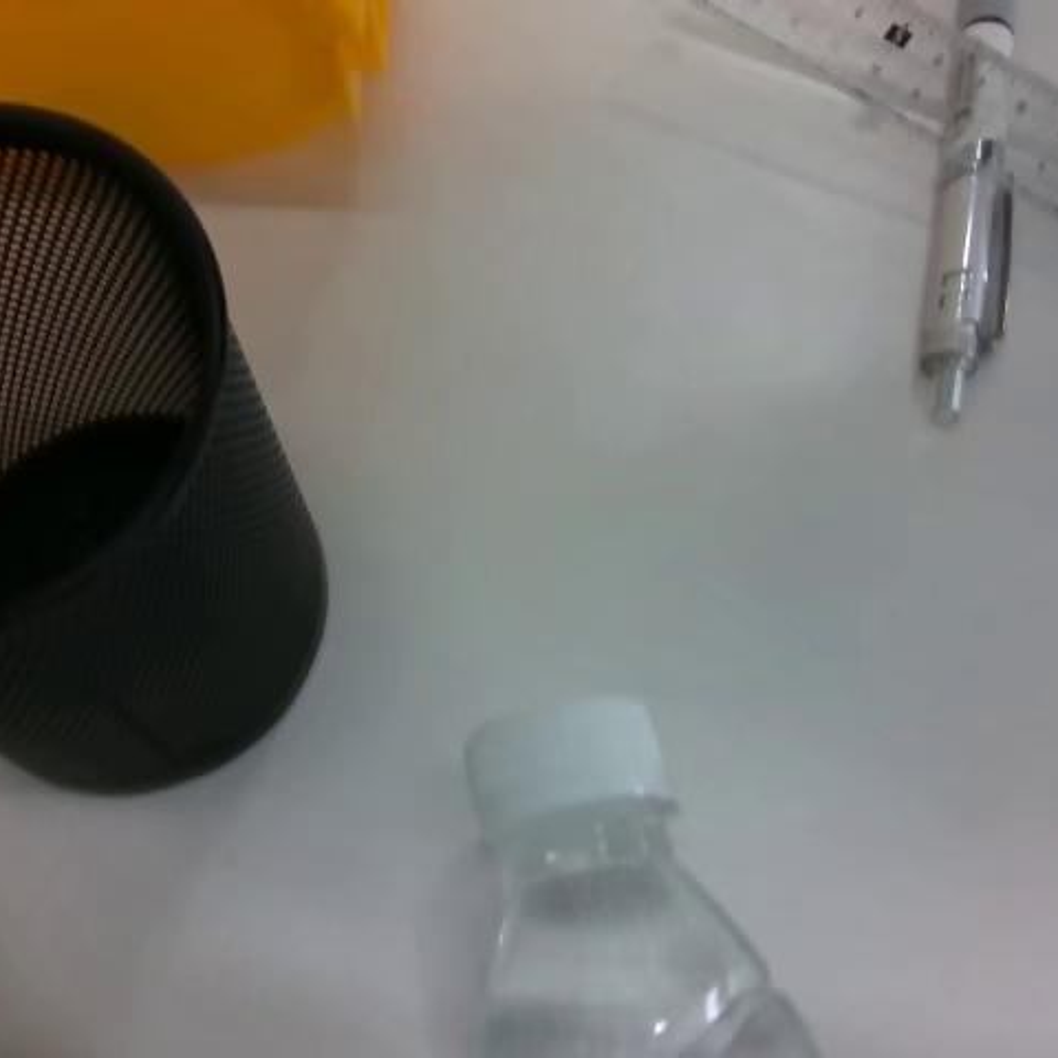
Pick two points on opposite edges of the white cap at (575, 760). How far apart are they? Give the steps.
Physical span ≈ 3.7 cm
Opposite edges: (471, 785), (657, 741)
Span in the image = √((657 − 471)² + (785 − 741)²) = 191 px
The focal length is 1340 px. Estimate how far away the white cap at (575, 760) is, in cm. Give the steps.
Depth = focal length × physical span ÷ span in the image = 1340 × 3.7 ÷ 191 = 26.0 cm
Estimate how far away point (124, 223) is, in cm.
21.1
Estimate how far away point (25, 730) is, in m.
0.21
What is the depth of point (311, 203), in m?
0.31
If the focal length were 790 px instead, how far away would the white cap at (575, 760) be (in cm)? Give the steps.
Depth = focal length × physical span ÷ span in the image = 790 × 3.7 ÷ 191 = 15.3 cm
